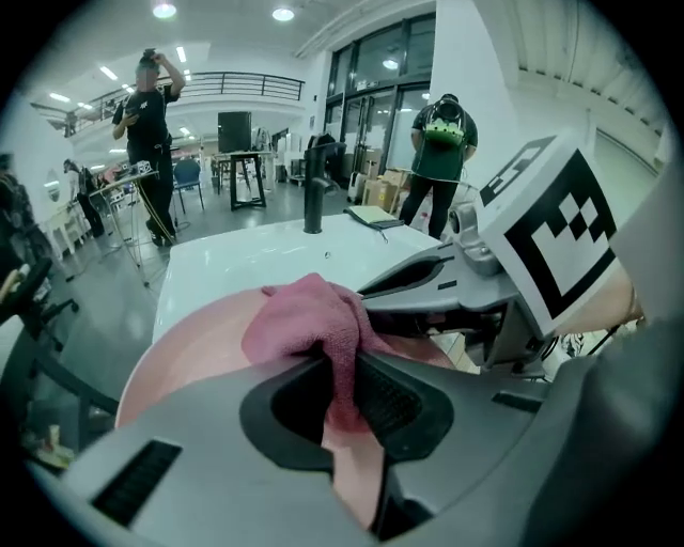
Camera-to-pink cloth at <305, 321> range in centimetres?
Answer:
Around 10 centimeters.
